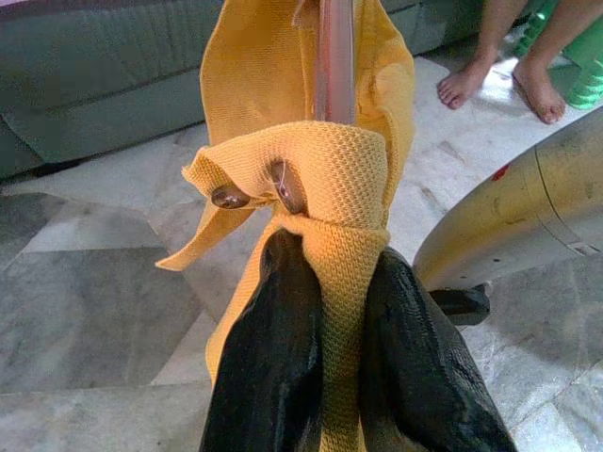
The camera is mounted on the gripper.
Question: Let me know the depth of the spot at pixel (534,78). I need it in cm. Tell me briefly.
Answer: The spot at pixel (534,78) sits 116.7cm from the camera.

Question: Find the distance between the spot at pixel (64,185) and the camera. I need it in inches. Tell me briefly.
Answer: The spot at pixel (64,185) sits 38.0in from the camera.

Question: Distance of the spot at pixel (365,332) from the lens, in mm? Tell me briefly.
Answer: The distance from the camera to the spot at pixel (365,332) is 69mm.

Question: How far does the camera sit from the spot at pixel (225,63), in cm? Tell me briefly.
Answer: The estimated depth of the spot at pixel (225,63) from the camera is 16.5cm.

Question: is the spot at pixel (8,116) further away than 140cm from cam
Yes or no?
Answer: no

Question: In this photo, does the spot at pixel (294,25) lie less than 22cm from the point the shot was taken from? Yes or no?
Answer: yes

